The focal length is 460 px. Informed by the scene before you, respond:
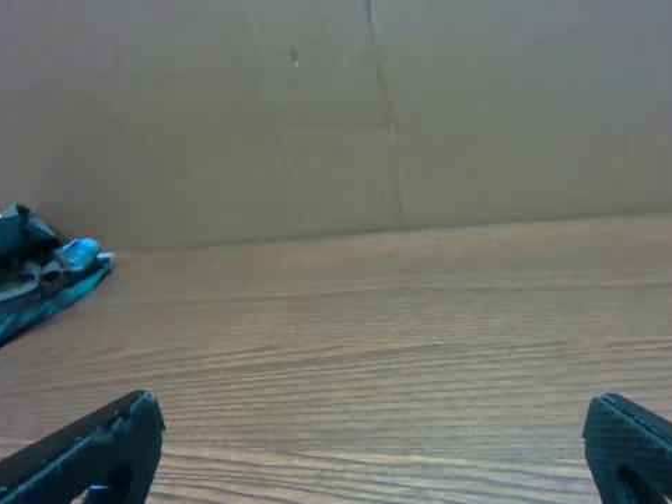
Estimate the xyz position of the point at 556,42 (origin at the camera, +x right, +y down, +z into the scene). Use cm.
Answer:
(25.1, -23.8, 49.3)

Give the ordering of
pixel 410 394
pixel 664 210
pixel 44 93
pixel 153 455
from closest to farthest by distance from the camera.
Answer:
1. pixel 153 455
2. pixel 410 394
3. pixel 664 210
4. pixel 44 93

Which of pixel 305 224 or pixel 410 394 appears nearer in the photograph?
pixel 410 394

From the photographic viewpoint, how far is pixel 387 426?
331mm

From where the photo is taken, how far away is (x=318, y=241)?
667 millimetres

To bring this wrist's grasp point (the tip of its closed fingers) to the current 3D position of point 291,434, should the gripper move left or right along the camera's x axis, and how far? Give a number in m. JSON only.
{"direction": "left", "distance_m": 0.040}

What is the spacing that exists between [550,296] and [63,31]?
0.677 metres

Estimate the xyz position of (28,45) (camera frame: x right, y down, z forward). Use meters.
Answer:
(-0.407, -0.275, 0.633)

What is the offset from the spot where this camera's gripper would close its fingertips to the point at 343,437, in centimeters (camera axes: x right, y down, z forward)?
(-0.1, 10.0, 23.6)

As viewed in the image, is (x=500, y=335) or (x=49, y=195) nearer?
(x=500, y=335)

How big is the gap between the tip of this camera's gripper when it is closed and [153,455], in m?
0.045

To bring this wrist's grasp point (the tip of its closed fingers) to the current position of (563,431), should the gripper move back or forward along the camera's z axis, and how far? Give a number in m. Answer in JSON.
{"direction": "forward", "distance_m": 0.198}

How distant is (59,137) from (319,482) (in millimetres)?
641

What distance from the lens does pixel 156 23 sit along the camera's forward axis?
0.581 metres

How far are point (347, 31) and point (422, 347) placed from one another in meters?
0.379

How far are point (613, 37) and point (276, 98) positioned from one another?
40.4 cm

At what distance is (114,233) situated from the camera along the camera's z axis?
0.760 metres

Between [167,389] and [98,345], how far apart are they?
5.81 inches

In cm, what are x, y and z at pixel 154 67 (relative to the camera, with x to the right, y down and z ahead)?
(-23.5, -24.1, 61.0)

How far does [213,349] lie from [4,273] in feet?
0.925

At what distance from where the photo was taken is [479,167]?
0.579 m

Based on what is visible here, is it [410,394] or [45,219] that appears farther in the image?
[45,219]

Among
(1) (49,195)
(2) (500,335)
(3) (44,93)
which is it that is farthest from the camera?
(1) (49,195)

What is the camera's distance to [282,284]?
1.852ft

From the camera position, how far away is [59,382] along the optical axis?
46.7cm

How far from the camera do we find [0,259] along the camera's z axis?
0.550 meters

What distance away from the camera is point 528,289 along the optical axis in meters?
0.450
